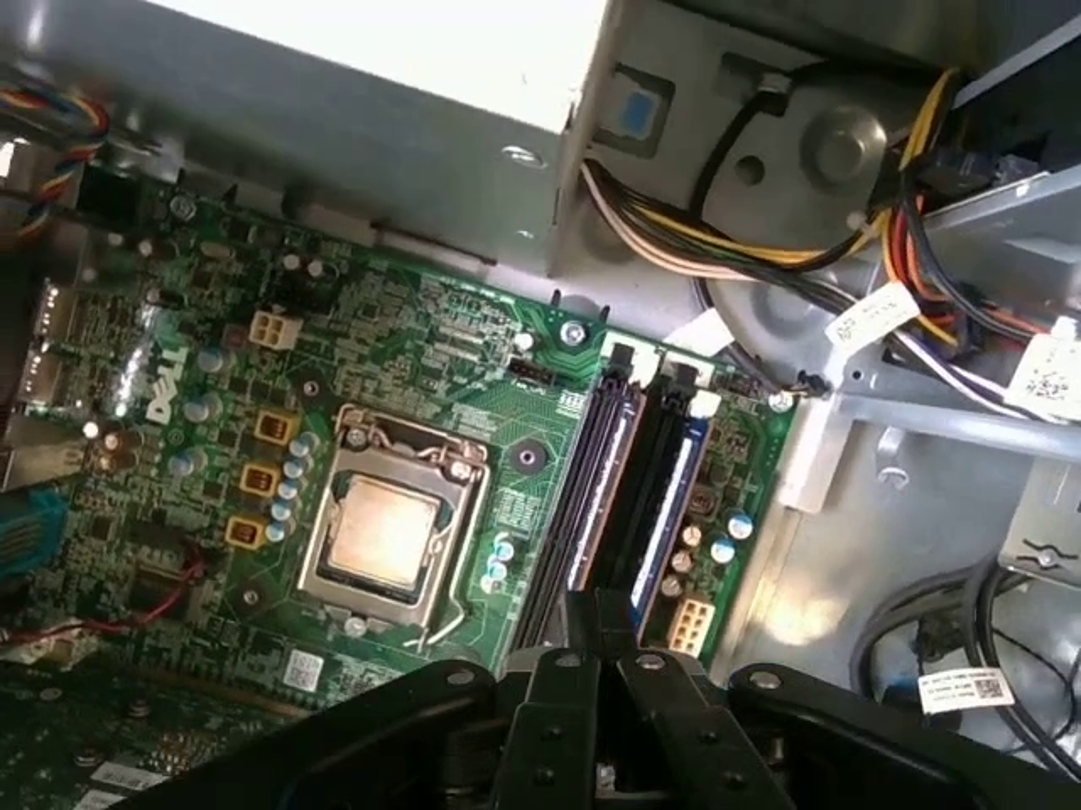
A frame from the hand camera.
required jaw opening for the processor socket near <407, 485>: 5.1 centimeters
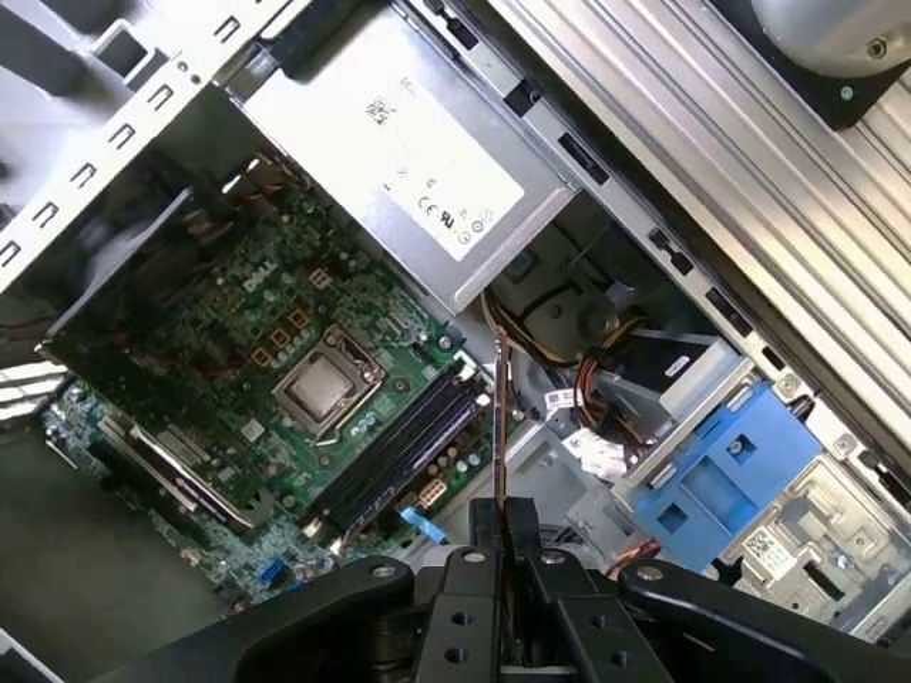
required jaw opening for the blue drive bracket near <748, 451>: 4.4 centimeters
